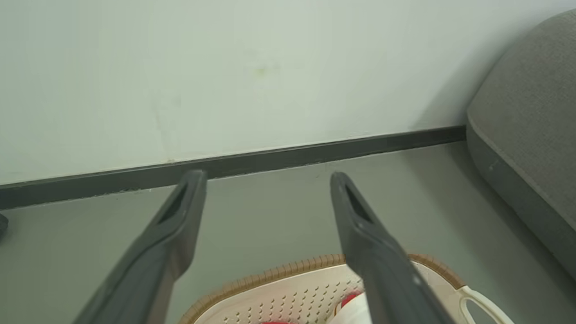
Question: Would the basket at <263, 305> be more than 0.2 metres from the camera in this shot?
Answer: Yes.

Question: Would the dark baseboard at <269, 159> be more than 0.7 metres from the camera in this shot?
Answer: No.

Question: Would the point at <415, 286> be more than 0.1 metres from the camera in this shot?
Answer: No.

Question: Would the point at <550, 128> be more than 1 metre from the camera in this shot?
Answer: No.

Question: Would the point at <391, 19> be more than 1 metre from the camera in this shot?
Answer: No.

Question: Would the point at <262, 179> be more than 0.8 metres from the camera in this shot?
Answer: No.

